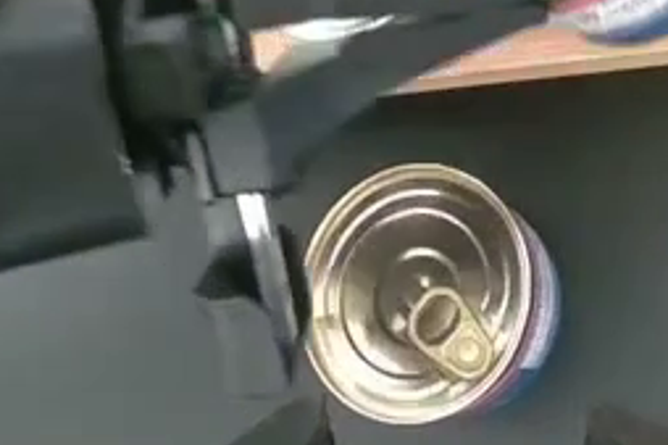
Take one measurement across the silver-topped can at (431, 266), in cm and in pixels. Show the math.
True size ≈ 8.4 cm
Edges: (429, 163), (436, 419)
Size in pixels = sqrt((436 - 429)^2 + (419 - 163)^2) = 256 px
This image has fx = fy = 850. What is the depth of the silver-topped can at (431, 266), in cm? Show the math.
Depth = focal length * true size / size in pixels = 850 * 8.4 / 256 = 27.9 cm
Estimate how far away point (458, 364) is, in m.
0.263
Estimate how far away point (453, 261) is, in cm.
27.6
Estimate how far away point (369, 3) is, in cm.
20.4
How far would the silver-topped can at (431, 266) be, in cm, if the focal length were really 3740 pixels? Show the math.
Depth = focal length * true size / size in pixels = 3740 * 8.4 / 256 = 122.7 cm
